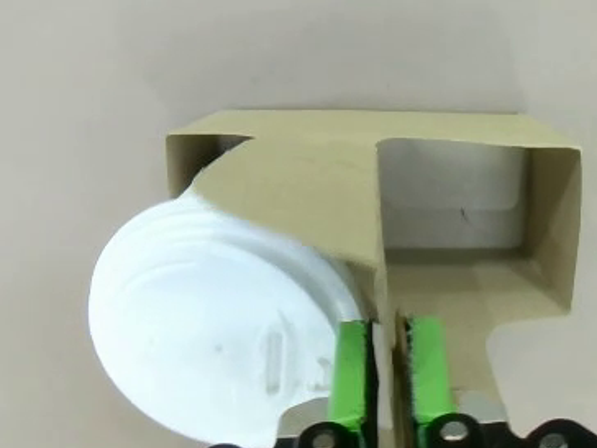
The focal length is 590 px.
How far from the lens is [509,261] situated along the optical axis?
0.329 m

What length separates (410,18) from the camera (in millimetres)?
312

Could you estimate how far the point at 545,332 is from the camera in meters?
0.351

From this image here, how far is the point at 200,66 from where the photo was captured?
329 mm

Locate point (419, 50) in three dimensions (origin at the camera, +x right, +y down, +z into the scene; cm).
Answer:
(6.6, -9.7, 31.5)

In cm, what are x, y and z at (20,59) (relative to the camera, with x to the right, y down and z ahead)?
(-17.7, -9.9, 33.7)

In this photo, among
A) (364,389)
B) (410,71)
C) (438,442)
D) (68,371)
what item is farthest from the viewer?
(68,371)

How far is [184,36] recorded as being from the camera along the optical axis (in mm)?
325

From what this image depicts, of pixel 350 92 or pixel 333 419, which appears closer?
pixel 333 419

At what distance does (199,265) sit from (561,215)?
20.0 centimetres

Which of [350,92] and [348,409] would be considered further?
[350,92]

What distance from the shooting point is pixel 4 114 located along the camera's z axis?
34.6 centimetres

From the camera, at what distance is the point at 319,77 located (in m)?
0.325

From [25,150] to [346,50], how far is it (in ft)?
0.686

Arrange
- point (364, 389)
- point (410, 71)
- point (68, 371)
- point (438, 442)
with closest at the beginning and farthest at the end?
point (438, 442) → point (364, 389) → point (410, 71) → point (68, 371)

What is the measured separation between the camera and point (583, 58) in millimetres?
307

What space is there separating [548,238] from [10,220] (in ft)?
1.089

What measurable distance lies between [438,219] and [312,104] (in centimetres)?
9.8

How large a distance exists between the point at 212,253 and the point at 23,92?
23.8 centimetres

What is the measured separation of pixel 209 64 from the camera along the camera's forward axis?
328 millimetres

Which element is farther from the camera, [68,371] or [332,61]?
[68,371]

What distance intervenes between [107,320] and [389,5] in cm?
22.4

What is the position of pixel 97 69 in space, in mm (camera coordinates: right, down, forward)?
(-122, -90, 334)
